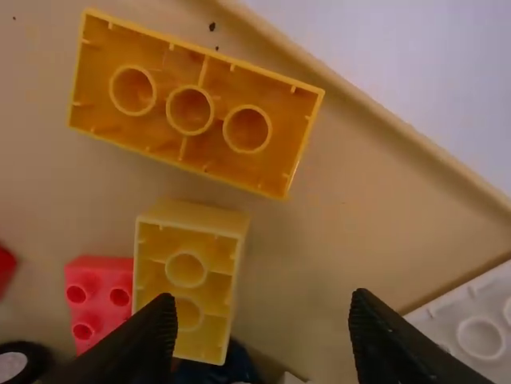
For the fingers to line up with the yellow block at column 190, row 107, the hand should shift 20mm left.
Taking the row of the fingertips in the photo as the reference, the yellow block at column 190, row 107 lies above it.
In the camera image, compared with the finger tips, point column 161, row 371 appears lower.
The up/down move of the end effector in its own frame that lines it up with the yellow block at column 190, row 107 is 56mm up.
